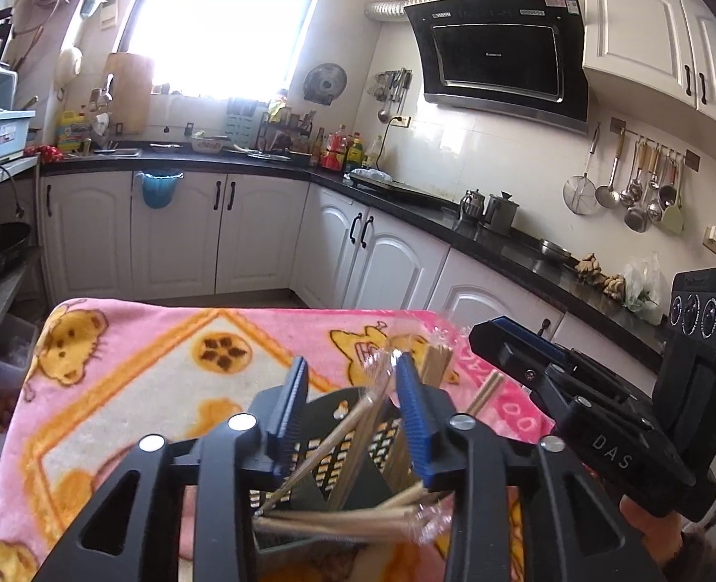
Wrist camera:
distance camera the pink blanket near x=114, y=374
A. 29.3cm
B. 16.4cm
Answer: A. 29.3cm
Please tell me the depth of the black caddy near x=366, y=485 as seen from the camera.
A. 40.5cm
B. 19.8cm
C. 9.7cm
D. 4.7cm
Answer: B. 19.8cm
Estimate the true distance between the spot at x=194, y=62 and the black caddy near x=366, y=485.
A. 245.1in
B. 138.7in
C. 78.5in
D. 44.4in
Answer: C. 78.5in
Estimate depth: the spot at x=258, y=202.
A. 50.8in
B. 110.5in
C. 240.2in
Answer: A. 50.8in
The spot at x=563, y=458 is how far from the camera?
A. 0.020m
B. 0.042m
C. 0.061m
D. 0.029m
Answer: C. 0.061m
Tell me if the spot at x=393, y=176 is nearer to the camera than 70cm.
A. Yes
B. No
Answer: B. No
